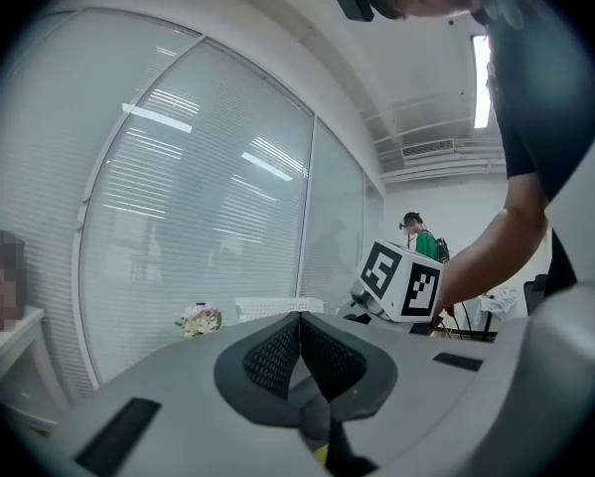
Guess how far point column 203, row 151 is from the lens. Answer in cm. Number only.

57.4

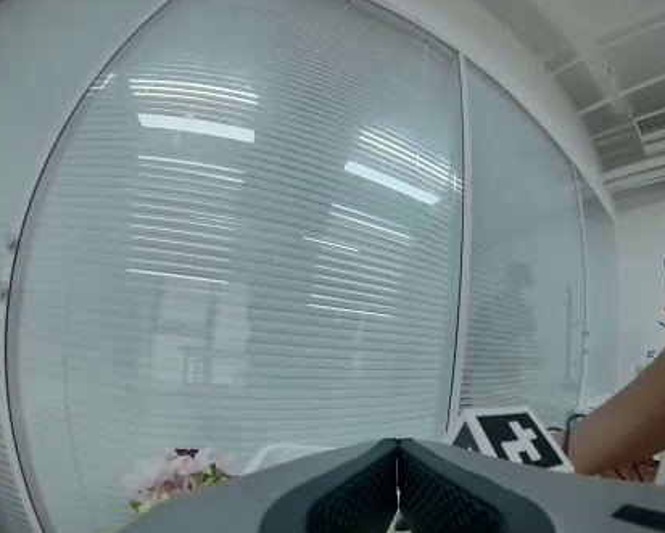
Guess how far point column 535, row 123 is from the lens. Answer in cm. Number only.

102.7

